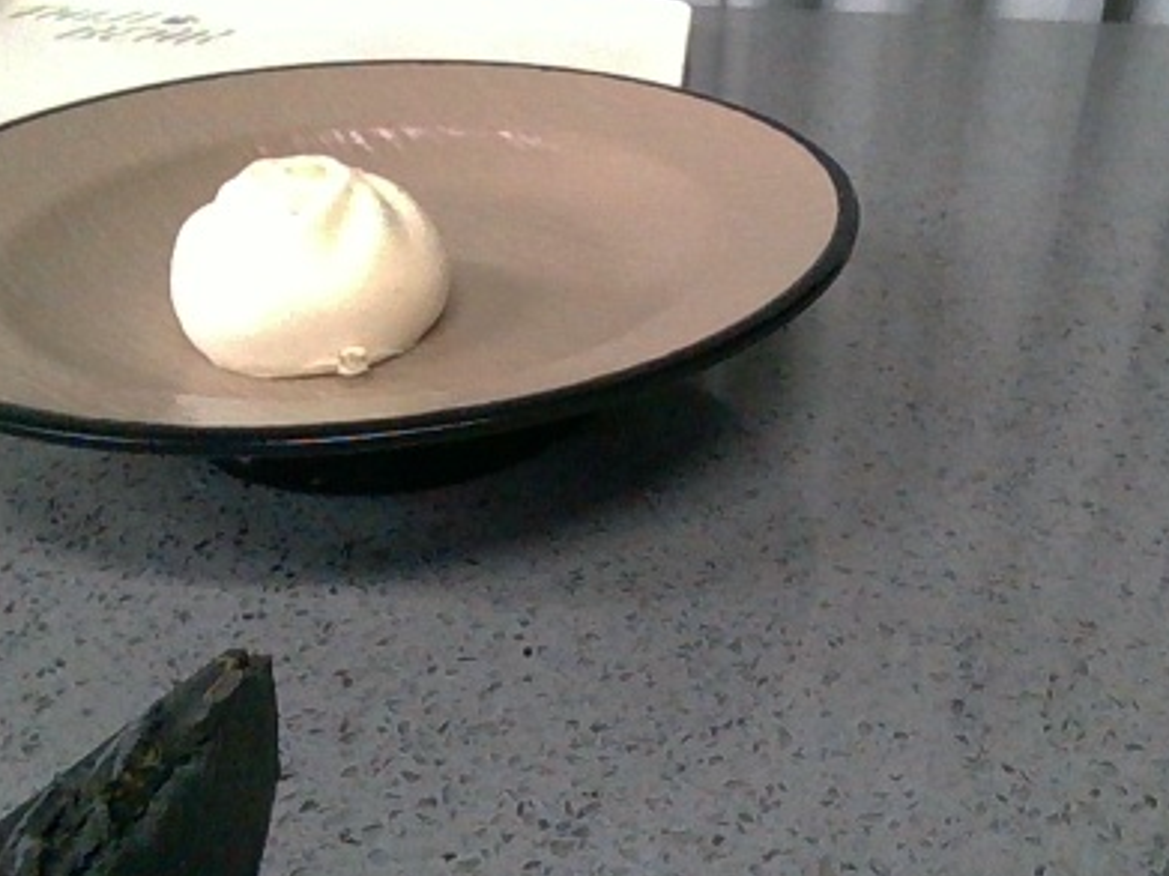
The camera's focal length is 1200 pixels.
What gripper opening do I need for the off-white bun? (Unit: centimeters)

5.7 centimeters

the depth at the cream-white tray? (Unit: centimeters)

57.8 centimeters

